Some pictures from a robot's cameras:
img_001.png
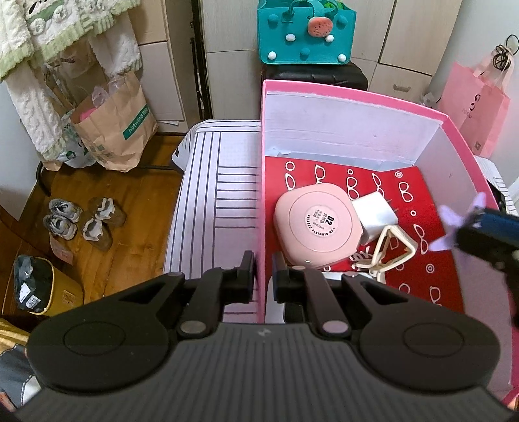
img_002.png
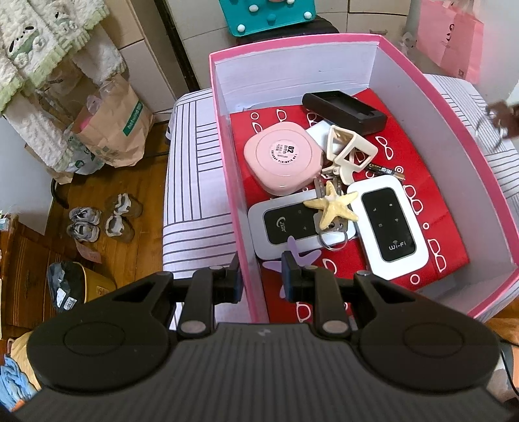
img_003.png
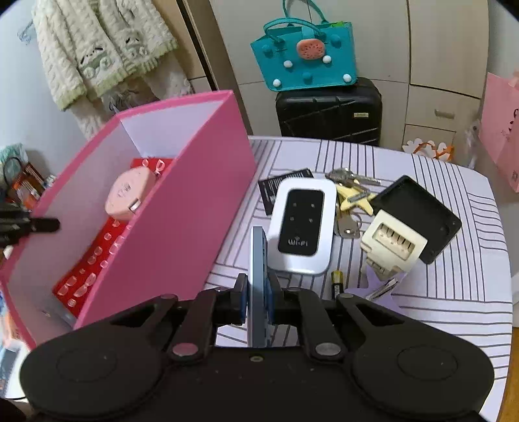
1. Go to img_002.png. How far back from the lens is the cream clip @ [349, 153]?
22.4 cm
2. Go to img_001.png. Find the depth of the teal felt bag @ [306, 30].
58.3 cm
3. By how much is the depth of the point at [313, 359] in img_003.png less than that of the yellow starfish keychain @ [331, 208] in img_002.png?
15.4 cm
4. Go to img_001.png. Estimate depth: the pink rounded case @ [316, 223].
20.2 cm
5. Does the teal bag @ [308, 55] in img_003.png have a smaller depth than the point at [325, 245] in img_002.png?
no
